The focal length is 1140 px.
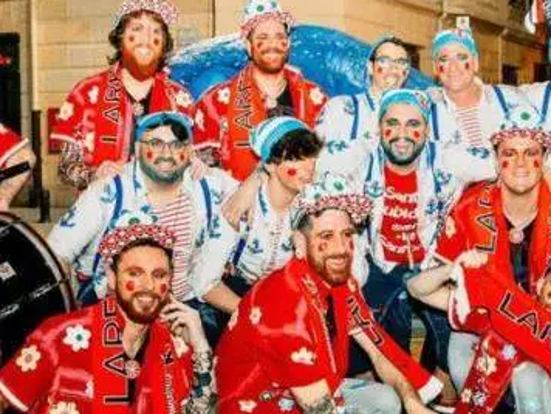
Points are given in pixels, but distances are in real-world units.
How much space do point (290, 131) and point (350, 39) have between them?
16.0ft

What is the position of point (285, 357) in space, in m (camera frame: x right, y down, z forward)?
(0.04, 0.56, 4.28)

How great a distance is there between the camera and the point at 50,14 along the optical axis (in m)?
21.5

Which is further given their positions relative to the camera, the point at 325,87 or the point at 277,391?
the point at 325,87

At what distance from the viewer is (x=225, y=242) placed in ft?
17.2

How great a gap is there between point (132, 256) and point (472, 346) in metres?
2.15

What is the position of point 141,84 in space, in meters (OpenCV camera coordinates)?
(-0.69, -0.63, 5.96)

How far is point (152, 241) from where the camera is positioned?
13.1 feet

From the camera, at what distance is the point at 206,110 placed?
6.42 meters

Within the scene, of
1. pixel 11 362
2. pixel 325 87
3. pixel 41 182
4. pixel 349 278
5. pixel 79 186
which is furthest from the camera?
pixel 41 182

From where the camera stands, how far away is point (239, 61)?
29.4 ft

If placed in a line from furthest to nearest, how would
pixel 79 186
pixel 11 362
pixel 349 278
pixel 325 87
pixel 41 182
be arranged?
pixel 41 182 > pixel 325 87 > pixel 79 186 > pixel 349 278 > pixel 11 362

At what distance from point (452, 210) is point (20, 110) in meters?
17.1

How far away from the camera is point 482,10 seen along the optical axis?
2611cm

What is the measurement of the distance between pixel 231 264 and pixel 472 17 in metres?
21.1

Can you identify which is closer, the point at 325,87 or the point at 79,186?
the point at 79,186

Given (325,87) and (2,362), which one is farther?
(325,87)

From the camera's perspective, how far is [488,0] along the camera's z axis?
26578mm

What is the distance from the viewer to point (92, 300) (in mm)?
5214

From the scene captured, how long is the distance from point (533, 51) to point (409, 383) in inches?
1059

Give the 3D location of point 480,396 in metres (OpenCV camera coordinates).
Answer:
(0.92, 0.85, 5.07)

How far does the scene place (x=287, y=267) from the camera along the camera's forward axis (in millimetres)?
4486

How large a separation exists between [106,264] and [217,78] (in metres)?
4.87
